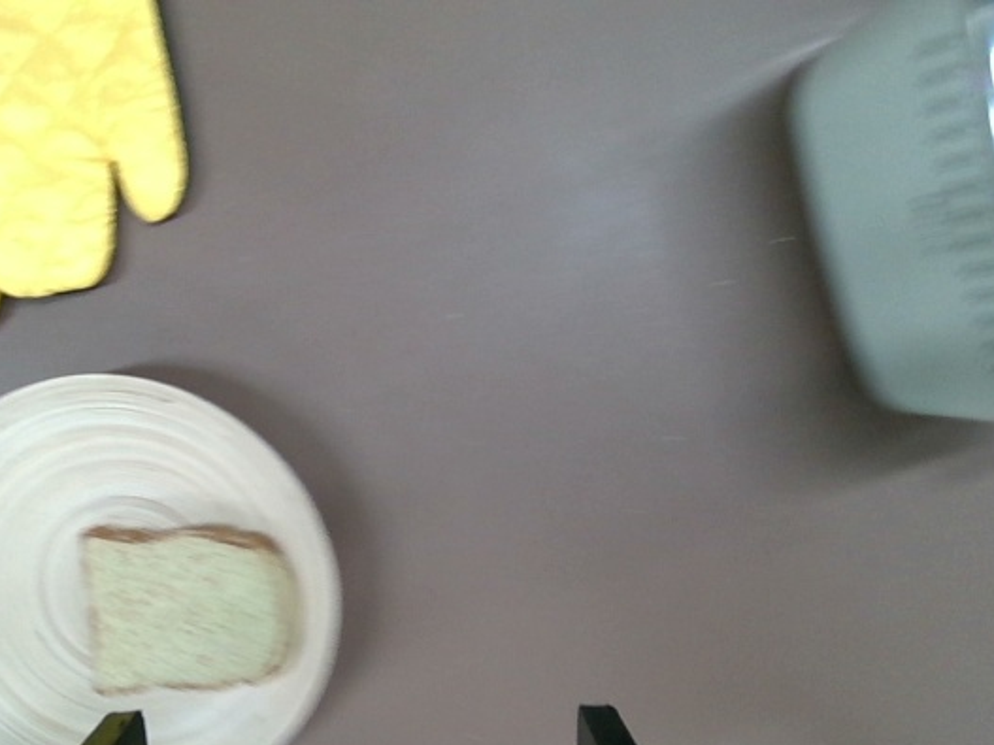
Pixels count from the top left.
Best lateral move for the gripper to line up with the toaster @ [917, 227]: right.
direction to move the toaster @ [917, 227] to reach the bread @ [191, 608], left or right: left
The toaster @ [917, 227] is the target; the vertical direction the bread @ [191, 608] needs to travel in the image is up.
